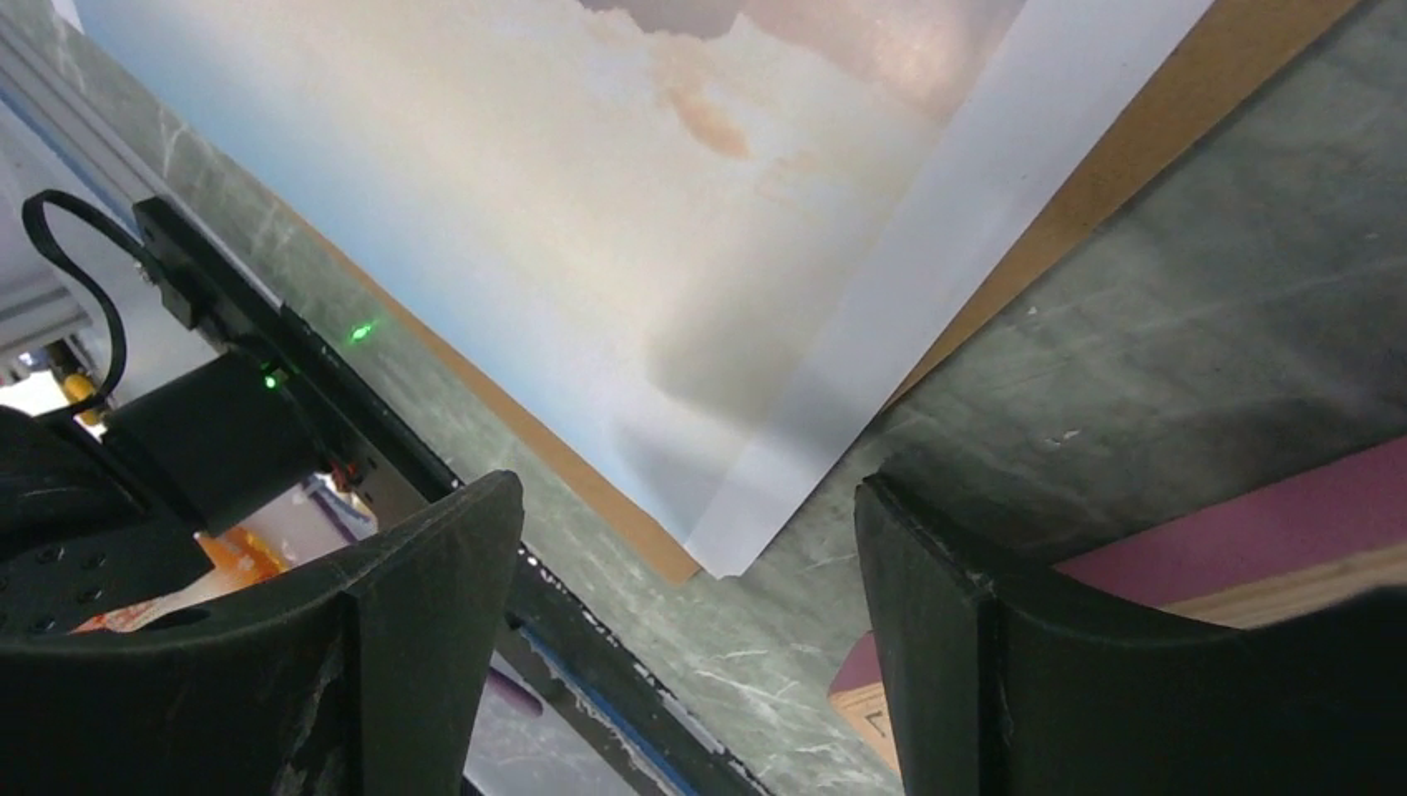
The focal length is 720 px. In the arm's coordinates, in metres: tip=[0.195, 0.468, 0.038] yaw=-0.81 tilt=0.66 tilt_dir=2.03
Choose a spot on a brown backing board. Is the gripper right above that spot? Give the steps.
Brown backing board: pixel (1198, 100)
Spot straight below the gripper: (745, 432)
Gap right in the picture ≈ 0.061 m
Gap up in the picture ≈ 0.083 m
Picture right, in the arm's axes = (cos(yaw), sin(yaw)) = (cos(-0.81), sin(-0.81)) = (0.689, -0.724)
Picture up, in the arm's axes = (-sin(yaw), cos(yaw)) = (0.724, 0.689)
Move = gap right × picture right + gap up × picture up = 0.061 × (0.689, -0.724) + 0.083 × (0.724, 0.689) = (0.102, 0.013) m
Goal = tip + move = (0.195, 0.468) + (0.102, 0.013) = (0.297, 0.481) m
Distance to move = √(0.102² + 0.013²) = 0.103 m
Lined up (within 0.02 m)? 0.103 ≥ 0.02, so no
